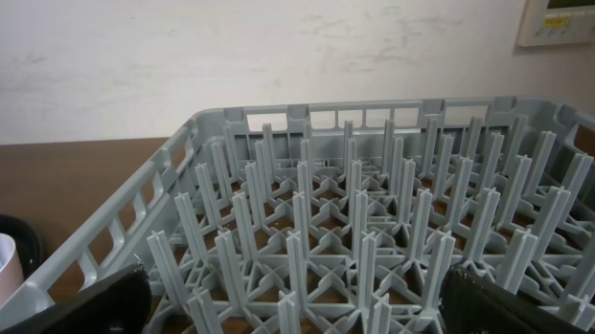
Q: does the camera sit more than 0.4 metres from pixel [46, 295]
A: No.
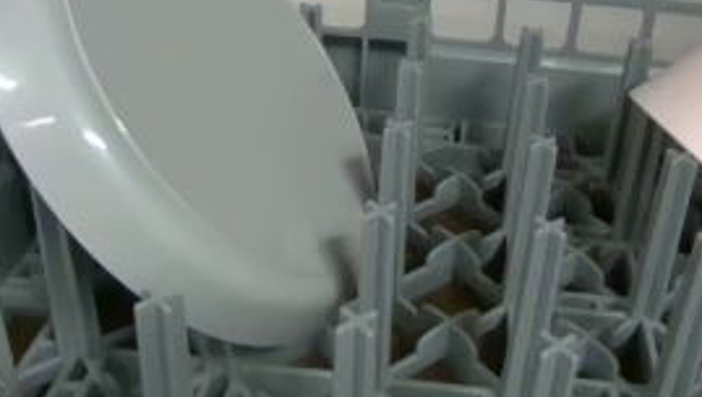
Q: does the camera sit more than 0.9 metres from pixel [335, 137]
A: No.
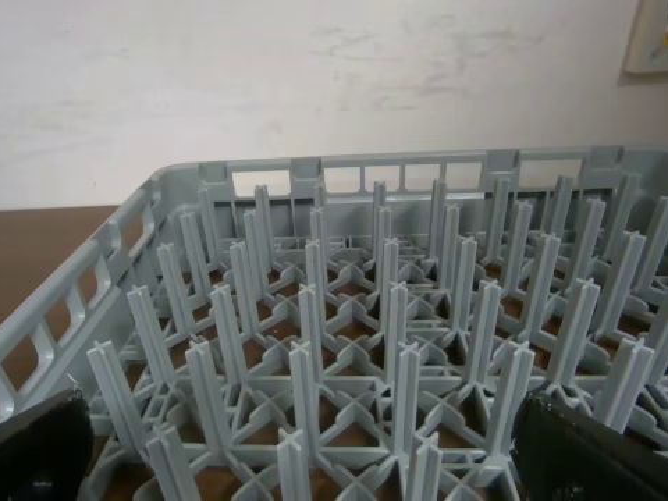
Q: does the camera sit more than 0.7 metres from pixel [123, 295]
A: No.
